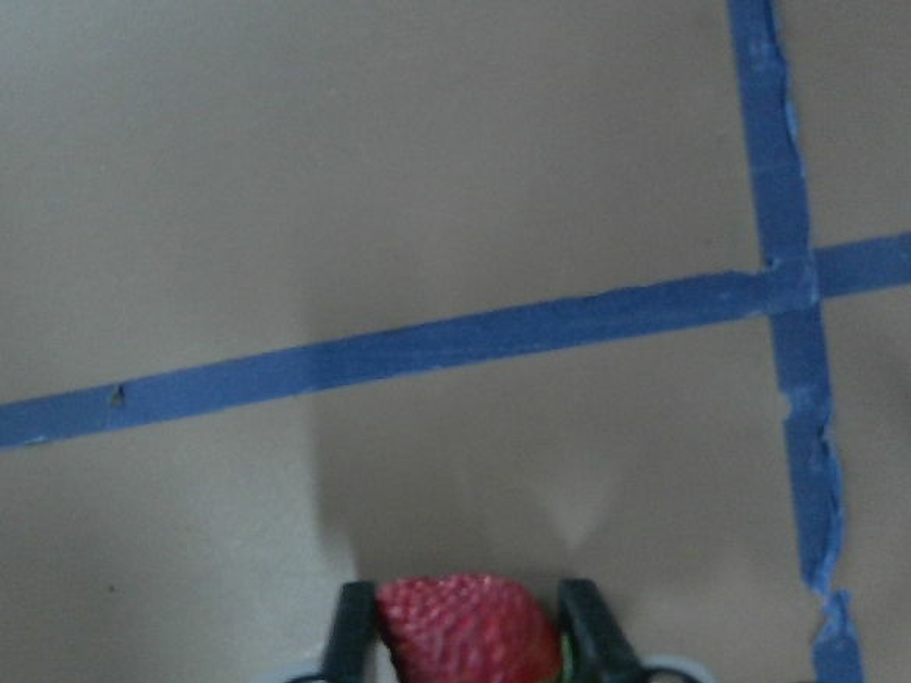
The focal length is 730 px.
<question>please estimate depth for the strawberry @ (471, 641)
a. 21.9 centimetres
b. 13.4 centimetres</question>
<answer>b</answer>
